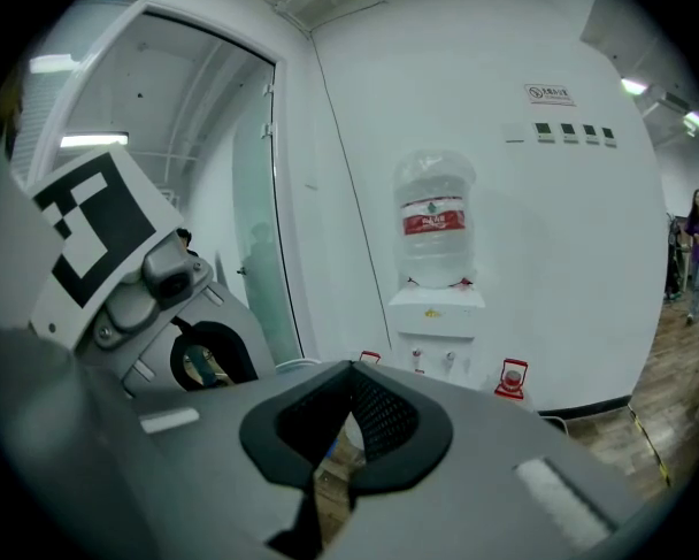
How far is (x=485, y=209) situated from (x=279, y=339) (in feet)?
4.119

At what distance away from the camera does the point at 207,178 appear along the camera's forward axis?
1904 mm

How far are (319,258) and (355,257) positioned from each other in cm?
20.2

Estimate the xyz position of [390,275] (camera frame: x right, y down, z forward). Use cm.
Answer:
(19.6, -2.2, 81.8)

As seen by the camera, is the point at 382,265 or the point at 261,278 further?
the point at 261,278

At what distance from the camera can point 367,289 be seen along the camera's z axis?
902 millimetres

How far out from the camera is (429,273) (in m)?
0.519

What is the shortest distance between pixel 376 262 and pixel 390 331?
36.9 centimetres

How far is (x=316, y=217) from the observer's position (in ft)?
3.026

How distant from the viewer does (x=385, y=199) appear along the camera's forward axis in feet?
2.477

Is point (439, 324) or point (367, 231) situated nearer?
point (439, 324)

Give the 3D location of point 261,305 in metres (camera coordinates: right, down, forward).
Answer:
(-0.600, 0.174, 1.107)

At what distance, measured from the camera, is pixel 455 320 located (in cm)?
45.2

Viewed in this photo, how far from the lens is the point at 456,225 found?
1.465ft

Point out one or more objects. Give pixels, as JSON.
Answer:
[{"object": "large clear bottle", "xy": [434, 216]}]

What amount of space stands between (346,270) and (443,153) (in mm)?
697

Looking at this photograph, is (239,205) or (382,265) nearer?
(382,265)

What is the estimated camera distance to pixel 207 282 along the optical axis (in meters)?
0.097
